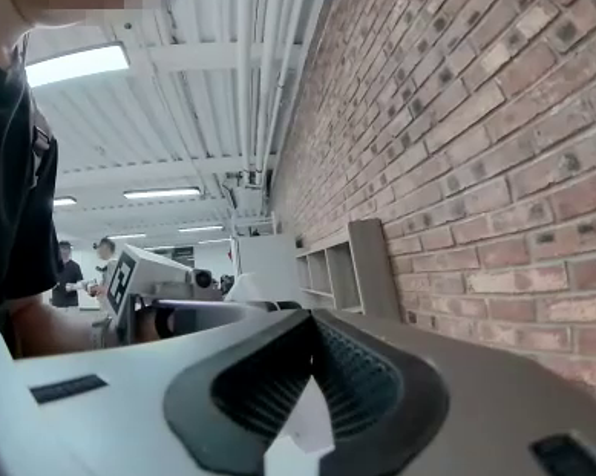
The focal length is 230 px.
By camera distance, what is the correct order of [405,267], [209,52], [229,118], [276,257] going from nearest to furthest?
[405,267]
[209,52]
[276,257]
[229,118]

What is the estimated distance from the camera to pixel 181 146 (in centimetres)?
262.6

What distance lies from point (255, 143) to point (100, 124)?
1.777 meters

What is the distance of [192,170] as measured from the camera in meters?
3.097

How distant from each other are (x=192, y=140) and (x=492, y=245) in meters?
3.072

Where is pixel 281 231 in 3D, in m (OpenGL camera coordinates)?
(-0.240, 0.084, -3.306)

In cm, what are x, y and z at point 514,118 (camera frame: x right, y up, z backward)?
(38.4, 19.6, -27.9)

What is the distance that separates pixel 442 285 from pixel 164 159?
3.453m

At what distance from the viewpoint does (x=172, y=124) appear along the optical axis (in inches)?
86.90

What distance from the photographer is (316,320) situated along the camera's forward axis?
4.21 inches

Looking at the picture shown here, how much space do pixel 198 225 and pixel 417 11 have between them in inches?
168.38

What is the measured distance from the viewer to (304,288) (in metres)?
1.534

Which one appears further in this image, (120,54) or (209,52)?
(209,52)

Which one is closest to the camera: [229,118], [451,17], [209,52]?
[451,17]

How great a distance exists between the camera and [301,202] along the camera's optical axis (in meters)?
1.962

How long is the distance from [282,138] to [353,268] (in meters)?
1.939

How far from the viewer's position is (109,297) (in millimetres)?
199

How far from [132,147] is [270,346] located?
333.6cm

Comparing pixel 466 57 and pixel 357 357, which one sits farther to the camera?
pixel 466 57

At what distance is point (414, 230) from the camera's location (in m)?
0.629

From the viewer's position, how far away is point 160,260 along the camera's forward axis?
21.2 cm

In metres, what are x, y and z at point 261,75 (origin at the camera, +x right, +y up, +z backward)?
(-0.278, 1.143, -1.394)

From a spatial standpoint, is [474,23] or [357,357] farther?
[474,23]
